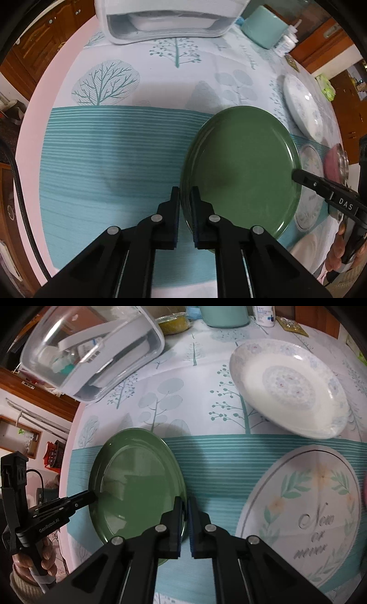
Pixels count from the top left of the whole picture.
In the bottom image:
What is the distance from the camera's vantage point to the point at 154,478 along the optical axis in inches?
6.13

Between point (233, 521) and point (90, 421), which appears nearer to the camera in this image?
point (233, 521)

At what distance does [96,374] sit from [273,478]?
35.3 centimetres

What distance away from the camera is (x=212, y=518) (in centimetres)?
14.1

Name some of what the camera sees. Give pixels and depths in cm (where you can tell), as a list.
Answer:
- lettered plate (305, 512)
- floral dish (289, 386): 13.1 cm

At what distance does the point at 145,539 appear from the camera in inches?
2.62

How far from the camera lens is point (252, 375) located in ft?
0.506

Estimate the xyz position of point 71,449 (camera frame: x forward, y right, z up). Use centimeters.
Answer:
(29.4, -30.9, 4.0)

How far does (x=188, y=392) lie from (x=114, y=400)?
0.572ft

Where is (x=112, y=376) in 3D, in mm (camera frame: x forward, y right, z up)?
(237, -159, 195)

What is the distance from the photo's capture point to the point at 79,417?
317mm

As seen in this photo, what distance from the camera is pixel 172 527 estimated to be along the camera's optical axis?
8.0 cm

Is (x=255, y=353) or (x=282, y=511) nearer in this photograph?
(x=282, y=511)

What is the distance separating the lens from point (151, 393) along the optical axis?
0.212 meters

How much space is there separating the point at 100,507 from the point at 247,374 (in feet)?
0.965

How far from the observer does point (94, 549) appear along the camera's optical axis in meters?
0.199

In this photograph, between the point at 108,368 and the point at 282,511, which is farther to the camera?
the point at 108,368

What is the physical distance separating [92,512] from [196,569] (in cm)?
17.2
